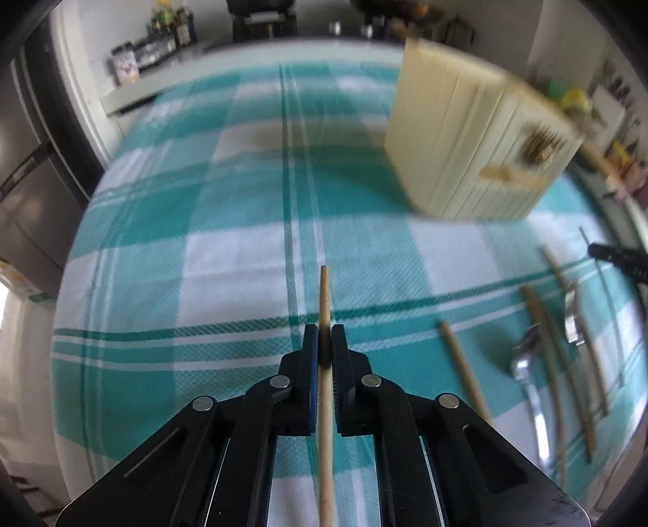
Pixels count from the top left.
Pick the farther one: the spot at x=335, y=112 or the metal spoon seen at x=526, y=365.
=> the spot at x=335, y=112
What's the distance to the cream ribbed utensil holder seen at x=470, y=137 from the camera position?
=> 5.0 inches
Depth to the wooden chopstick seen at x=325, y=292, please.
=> 5.5 inches
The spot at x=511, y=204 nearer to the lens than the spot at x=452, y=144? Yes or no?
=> no
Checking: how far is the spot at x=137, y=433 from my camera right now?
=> 4.1 inches
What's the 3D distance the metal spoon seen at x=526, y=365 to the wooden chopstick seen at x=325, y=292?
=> 6.2 inches
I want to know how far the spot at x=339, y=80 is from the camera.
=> 14.1 inches
